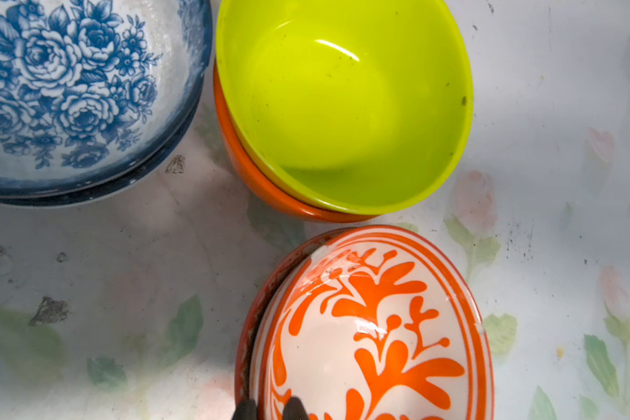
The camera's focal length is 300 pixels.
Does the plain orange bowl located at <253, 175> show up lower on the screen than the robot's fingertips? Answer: No.
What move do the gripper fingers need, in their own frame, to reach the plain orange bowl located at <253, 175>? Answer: The plain orange bowl located at <253, 175> is 0.007 m left, 0.050 m up and 0.059 m forward.
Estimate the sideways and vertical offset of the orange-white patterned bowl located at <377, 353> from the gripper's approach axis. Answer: Aligning the claw with the orange-white patterned bowl located at <377, 353> in the gripper frame takes 0.053 m right and 0.032 m down.
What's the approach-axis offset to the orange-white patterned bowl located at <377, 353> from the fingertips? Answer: Roughly 0.047 m.
